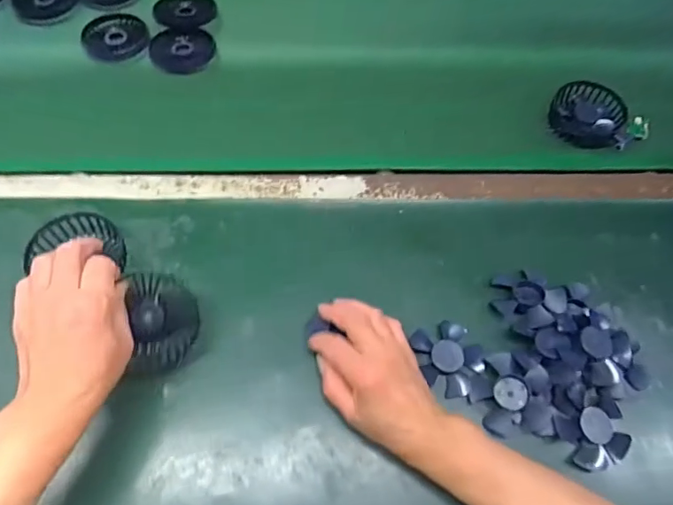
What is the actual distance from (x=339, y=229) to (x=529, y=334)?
21.9 centimetres

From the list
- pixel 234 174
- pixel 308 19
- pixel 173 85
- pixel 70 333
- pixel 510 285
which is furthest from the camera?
pixel 308 19

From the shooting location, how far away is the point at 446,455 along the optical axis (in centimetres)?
39.5

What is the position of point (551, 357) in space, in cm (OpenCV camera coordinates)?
(19.8, 9.7, 45.6)

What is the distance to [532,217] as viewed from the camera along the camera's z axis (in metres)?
0.522

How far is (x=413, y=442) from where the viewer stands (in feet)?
1.319

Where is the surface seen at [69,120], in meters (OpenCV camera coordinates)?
(-0.345, -0.170, 0.640)

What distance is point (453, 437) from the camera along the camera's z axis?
40.3 centimetres

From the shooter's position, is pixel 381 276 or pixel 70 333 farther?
pixel 381 276

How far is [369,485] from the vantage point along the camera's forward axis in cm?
42.3

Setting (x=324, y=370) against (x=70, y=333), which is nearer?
(x=70, y=333)

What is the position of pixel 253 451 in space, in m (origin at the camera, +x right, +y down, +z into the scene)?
(-0.072, 0.173, 0.432)

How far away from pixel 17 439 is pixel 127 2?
24.03 inches

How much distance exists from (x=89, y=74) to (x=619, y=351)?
69.8 cm

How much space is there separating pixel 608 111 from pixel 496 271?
0.275 meters

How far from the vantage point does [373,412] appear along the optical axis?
40.2 centimetres

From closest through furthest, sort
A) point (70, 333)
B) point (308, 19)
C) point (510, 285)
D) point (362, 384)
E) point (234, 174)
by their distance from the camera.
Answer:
point (70, 333)
point (362, 384)
point (510, 285)
point (234, 174)
point (308, 19)

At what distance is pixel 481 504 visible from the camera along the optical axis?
388mm

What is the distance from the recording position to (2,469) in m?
0.318

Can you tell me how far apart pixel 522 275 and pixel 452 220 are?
92 mm

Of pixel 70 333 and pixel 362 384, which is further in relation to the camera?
pixel 362 384

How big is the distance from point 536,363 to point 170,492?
1.112 feet

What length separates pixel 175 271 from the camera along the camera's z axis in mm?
508
